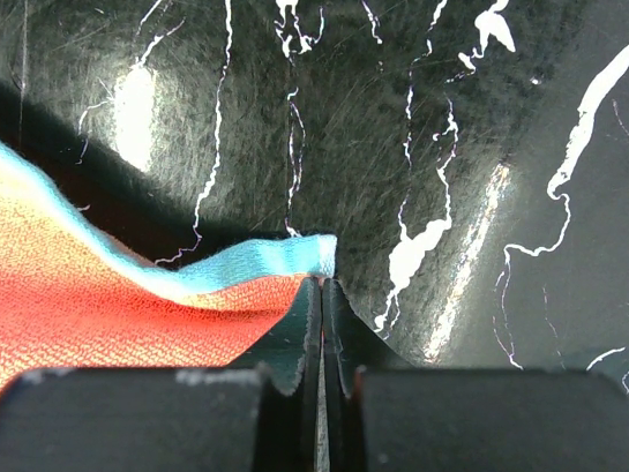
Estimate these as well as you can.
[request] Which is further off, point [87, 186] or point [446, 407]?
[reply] point [87, 186]
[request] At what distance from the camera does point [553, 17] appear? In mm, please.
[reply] 120
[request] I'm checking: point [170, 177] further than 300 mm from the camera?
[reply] Nope.
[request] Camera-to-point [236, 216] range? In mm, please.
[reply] 144
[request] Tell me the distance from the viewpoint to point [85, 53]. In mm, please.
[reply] 128
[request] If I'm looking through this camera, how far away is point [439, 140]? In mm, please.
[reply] 133
